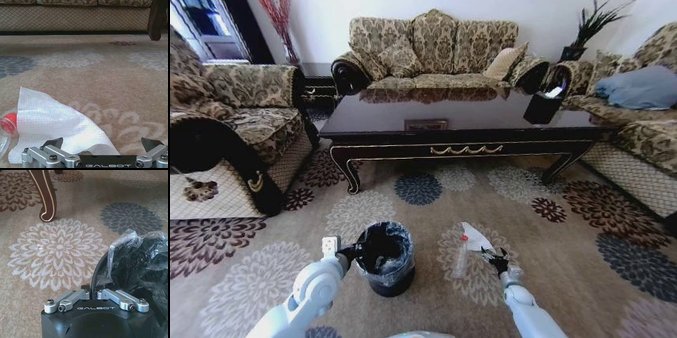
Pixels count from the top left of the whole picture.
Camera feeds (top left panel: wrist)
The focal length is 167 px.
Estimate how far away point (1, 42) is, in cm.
119.1
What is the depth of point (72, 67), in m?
0.64
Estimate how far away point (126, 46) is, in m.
1.09
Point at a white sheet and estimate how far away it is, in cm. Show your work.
Location: (54, 124)
Opposite edges: (17, 125), (110, 141)
Size in pixels = sqrt((110 - 17)^2 + (141 - 125)^2) = 94 px
True size ≈ 14.8 cm
Depth = focal length * true size / size in pixels = 167 * 14.8 / 94 = 26.3 cm
